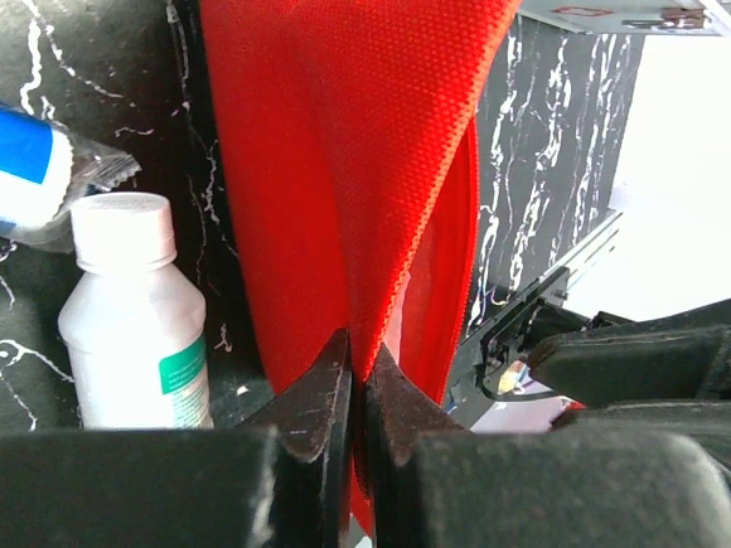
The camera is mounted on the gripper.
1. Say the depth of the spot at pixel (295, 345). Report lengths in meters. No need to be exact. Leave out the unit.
0.16
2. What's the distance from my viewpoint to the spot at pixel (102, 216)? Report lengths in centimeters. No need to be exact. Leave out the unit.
14
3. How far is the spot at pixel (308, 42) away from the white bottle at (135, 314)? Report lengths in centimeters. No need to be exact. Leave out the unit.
10
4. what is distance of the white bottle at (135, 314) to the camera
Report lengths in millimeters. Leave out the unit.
151
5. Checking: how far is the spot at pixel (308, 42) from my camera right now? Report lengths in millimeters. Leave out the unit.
114
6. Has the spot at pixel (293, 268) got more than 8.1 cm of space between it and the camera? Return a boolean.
true
